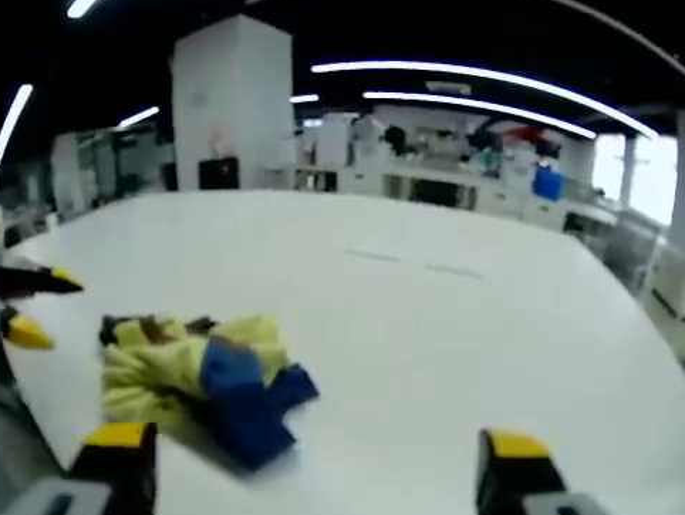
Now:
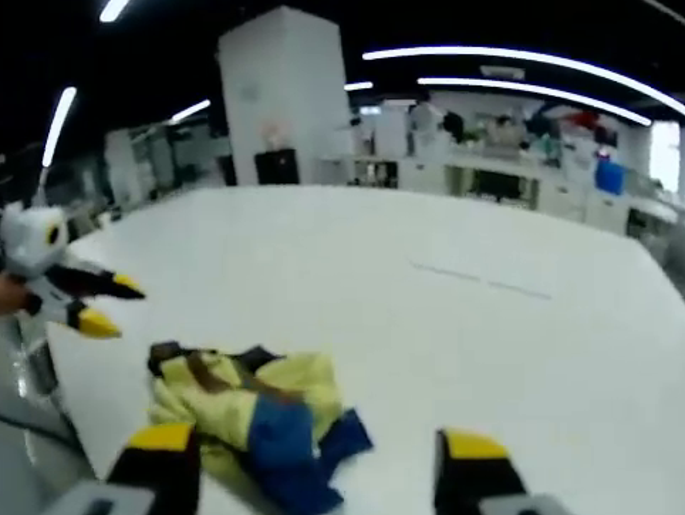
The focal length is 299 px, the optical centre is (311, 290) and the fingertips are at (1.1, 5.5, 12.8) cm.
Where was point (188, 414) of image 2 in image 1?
[140, 365]
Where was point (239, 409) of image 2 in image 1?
[190, 347]
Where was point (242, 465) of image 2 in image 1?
[194, 416]
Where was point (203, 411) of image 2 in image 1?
[156, 356]
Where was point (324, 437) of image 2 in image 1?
[273, 383]
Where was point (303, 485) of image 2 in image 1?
[256, 428]
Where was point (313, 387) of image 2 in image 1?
[258, 345]
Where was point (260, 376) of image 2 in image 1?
[209, 333]
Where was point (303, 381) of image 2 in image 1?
[248, 340]
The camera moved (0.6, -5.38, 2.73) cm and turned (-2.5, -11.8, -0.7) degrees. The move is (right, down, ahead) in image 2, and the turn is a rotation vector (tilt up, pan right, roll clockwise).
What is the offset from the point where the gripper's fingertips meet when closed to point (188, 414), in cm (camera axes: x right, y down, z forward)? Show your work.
Same point in image 1: (140, 365)
Lens distortion: too large to triangulate
Depth ~ 23.0 cm
Right of the camera ~ -10.8 cm
Down from the camera ~ 10.9 cm
From the fingertips = (right, down, depth) - fingertips = (-10.8, 10.9, 23.0) - (1.1, 5.5, 12.8) = (-11.9, 5.4, 10.2) cm
If I closed now, would that point be between the fingertips? no
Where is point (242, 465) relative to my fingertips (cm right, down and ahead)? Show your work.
Same point in image 1: (194, 416)
Lens distortion: too large to triangulate
Depth ~ 22.3 cm
Right of the camera ~ -6.0 cm
Down from the camera ~ 15.3 cm
From the fingertips = (right, down, depth) - fingertips = (-6.0, 15.3, 22.3) - (1.1, 5.5, 12.8) = (-7.1, 9.8, 9.5) cm
If I closed now, would that point be between the fingertips? no
